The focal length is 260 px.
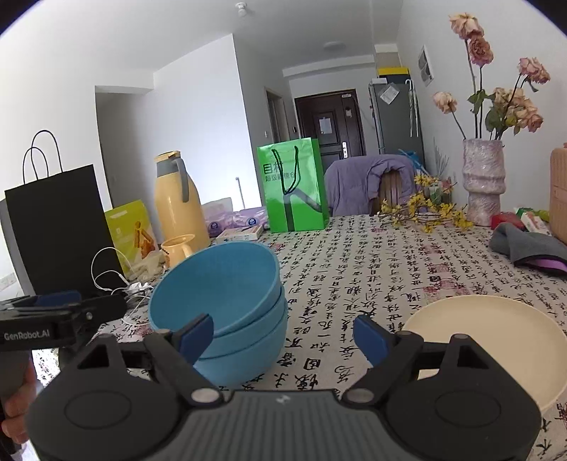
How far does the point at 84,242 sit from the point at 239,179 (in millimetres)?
2668

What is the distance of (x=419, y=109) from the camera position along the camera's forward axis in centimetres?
239.3

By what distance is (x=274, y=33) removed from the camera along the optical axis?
2.43 m

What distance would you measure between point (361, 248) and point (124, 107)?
4209 millimetres

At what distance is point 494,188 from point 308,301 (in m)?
0.57

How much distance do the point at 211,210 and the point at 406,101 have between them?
2810mm

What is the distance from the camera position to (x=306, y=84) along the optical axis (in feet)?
13.57

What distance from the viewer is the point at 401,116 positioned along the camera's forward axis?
2542mm

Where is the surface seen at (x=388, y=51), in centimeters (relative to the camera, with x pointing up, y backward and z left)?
(287.0, -265.0, -146.0)

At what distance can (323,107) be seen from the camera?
429.6cm

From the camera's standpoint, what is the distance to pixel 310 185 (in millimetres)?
717

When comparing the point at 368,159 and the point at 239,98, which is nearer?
the point at 368,159

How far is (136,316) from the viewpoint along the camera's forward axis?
425mm

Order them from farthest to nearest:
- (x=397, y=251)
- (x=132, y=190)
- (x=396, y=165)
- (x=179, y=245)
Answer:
1. (x=132, y=190)
2. (x=396, y=165)
3. (x=179, y=245)
4. (x=397, y=251)

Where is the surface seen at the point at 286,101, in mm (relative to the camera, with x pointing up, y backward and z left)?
(2696, -4042, -29)

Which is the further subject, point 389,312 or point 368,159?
point 368,159

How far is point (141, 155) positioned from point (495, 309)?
161.27 inches

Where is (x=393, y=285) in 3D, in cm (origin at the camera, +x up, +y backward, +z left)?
(-4.7, -39.9, -17.6)

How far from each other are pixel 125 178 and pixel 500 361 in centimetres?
445.3

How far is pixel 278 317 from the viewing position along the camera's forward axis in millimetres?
239

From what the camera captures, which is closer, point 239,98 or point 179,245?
point 179,245

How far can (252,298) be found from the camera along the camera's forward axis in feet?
1.04

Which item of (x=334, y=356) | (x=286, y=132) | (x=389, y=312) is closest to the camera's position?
(x=334, y=356)
